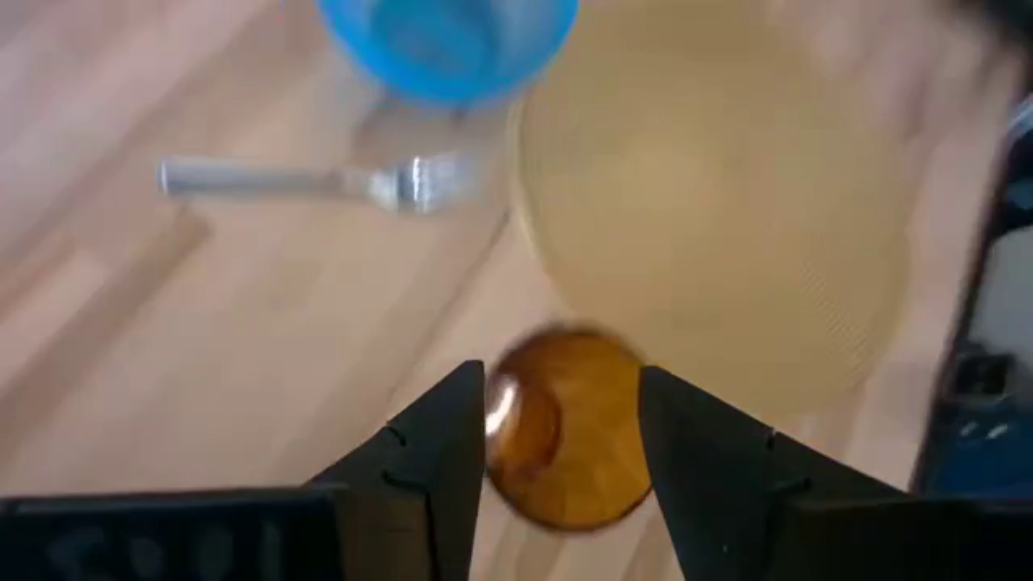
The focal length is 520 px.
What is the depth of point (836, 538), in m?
0.050
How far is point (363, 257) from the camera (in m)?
0.318
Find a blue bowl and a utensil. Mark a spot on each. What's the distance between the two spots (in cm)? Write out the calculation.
Blue bowl: pixel (454, 50), depth ≈ 35.9 cm
Utensil: pixel (417, 186), depth ≈ 33.5 cm
Gap across the image ≈ 10.1 cm
Depth gap = 35.9 - 33.5 = 2.4 cm
Distance = √(gap across the image² + depth gap²) = √(10.1² + 2.4²) = 10.4 cm
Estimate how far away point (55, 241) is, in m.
0.279
